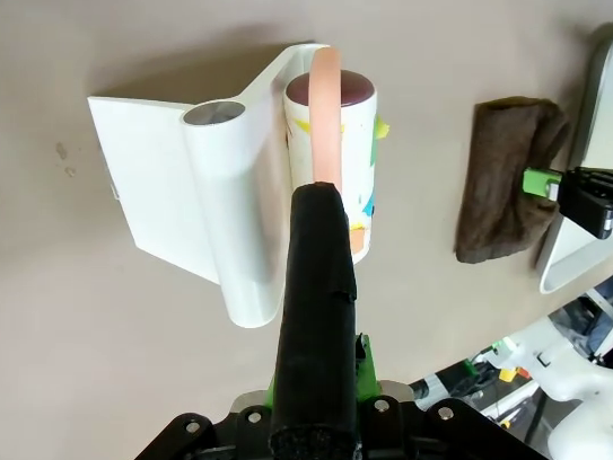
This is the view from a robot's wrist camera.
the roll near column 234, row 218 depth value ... 6.3 in
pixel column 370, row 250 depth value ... 13.6 in
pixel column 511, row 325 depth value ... 23.3 in
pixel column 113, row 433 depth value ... 14.1 in
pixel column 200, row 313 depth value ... 12.2 in
